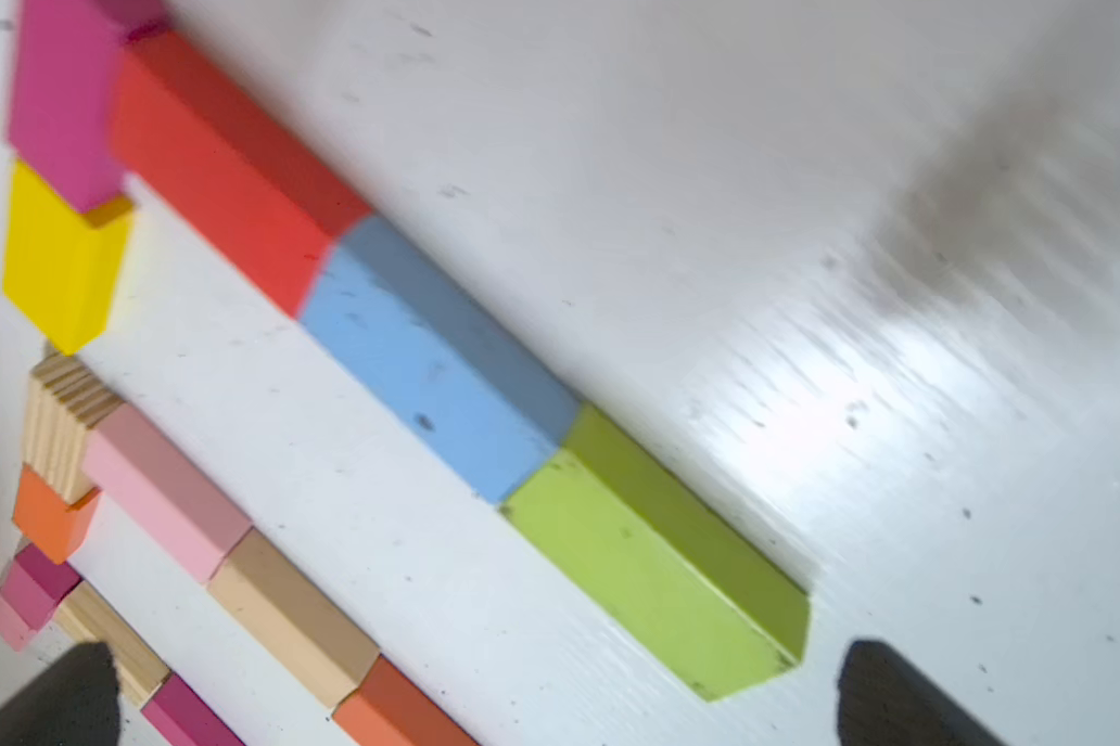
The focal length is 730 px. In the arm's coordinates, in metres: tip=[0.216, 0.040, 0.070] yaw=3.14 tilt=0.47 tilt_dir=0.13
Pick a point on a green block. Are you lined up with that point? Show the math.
Green block: at (601, 511)
Where the gripper would land: (622, 389)
Error right in the picture ≈ 0.002 m
Error up in the picture ≈ -0.018 m
Picture right, in the arm's axes = (cos(yaw), sin(yaw)) = (cos(3.14), sin(3.14)) = (-1.000, 0.002)
Picture up, in the arm's axes = (-sin(yaw), cos(yaw)) = (-0.002, -1.000)
Move = error right × picture right + error up × picture up = 0.002 × (-1.000, 0.002) + (-0.018) × (-0.002, -1.000) = (-0.002, 0.018) m
Goal = tip + move = (0.216, 0.040) + (-0.002, 0.018) = (0.214, 0.058) m
Length of the move = √((-0.002)² + 0.018²) = 0.018 m
Lined up (within 0.02 m)? 0.018 < 0.02, so yes
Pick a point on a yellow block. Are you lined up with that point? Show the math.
Yellow block: at (66, 248)
Where the gripper would land: (622, 389)
Error right in the picture ≈ -0.145 m
Error up in the picture ≈ 0.002 m
Picture right, in the arm's axes = (cos(yaw), sin(yaw)) = (cos(3.14), sin(3.14)) = (-1.000, 0.002)
Picture up, in the arm's axes = (-sin(yaw), cos(yaw)) = (-0.002, -1.000)
Move = error right × picture right + error up × picture up = -0.145 × (-1.000, 0.002) + 0.002 × (-0.002, -1.000) = (0.145, -0.002) m
Goal = tip + move = (0.216, 0.040) + (0.145, -0.002) = (0.361, 0.038) m
Length of the move = √(0.145² + (-0.002)²) = 0.145 m
Lined up (within 0.02 m)? 0.145 ≥ 0.02, so no
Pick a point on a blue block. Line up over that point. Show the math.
Blue block: at (435, 357)
Where the gripper would land: (622, 389)
Error right in the picture ≈ -0.035 m
Error up in the picture ≈ 0.005 m
Picture right, in the arm's axes = (cos(yaw), sin(yaw)) = (cos(3.14), sin(3.14)) = (-1.000, 0.002)
Picture up, in the arm's axes = (-sin(yaw), cos(yaw)) = (-0.002, -1.000)
Move = error right × picture right + error up × picture up = -0.035 × (-1.000, 0.002) + 0.005 × (-0.002, -1.000) = (0.035, -0.005) m
Goal = tip + move = (0.216, 0.040) + (0.035, -0.005) = (0.251, 0.035) m
Length of the move = √(0.035² + (-0.005)²) = 0.035 m
Lined up already (within 0.02 m)? 0.035 ≥ 0.02, so no
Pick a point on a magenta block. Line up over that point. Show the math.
Magenta block: at (88, 4)
Where the gripper would land: (622, 389)
Error right in the picture ≈ -0.113 m
Error up in the picture ≈ 0.062 m
Picture right, in the arm's axes = (cos(yaw), sin(yaw)) = (cos(3.14), sin(3.14)) = (-1.000, 0.002)
Picture up, in the arm's axes = (-sin(yaw), cos(yaw)) = (-0.002, -1.000)
Move = error right × picture right + error up × picture up = -0.113 × (-1.000, 0.002) + 0.062 × (-0.002, -1.000) = (0.113, -0.062) m
Goal = tip + move = (0.216, 0.040) + (0.113, -0.062) = (0.329, -0.022) m
Length of the move = √(0.113² + (-0.062)²) = 0.129 m
Lined up already (within 0.02 m)? 0.129 ≥ 0.02, so no
